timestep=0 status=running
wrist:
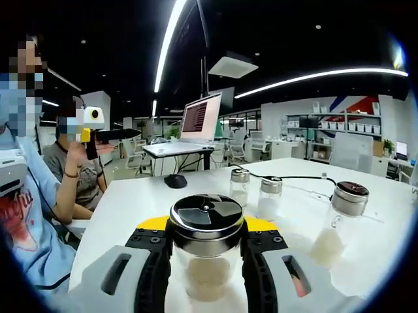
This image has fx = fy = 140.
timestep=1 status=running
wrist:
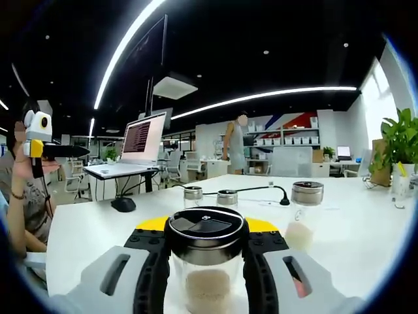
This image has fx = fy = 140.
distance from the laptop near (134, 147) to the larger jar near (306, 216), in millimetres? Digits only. 732
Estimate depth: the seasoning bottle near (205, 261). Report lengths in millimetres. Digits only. 68
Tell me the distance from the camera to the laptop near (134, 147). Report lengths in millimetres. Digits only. 642
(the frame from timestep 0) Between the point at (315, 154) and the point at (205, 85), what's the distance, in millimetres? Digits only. 5013
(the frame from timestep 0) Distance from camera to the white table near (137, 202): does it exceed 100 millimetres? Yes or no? Yes.
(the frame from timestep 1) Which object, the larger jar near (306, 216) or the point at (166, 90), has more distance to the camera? point at (166, 90)
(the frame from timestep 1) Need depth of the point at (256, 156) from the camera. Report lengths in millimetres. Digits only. 5222
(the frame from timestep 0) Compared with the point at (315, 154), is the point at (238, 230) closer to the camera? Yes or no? Yes.
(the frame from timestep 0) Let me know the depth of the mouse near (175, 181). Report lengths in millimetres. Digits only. 451
